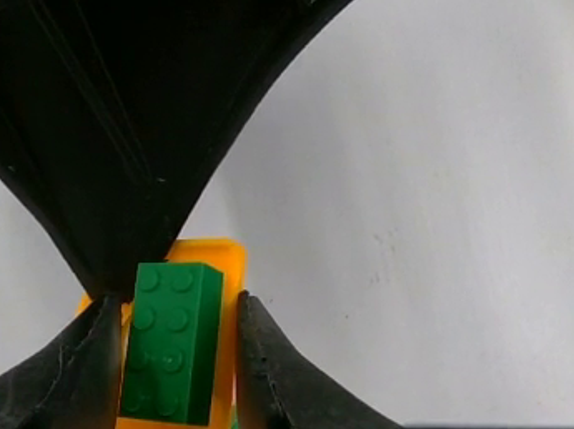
Is the green brick located at (170,341) thinner than 3.2 centimetres across? True or false?

True

hey, quick one: which side does the green brick located at (170,341) need to scoot toward to be centred horizontally in the picture?

right

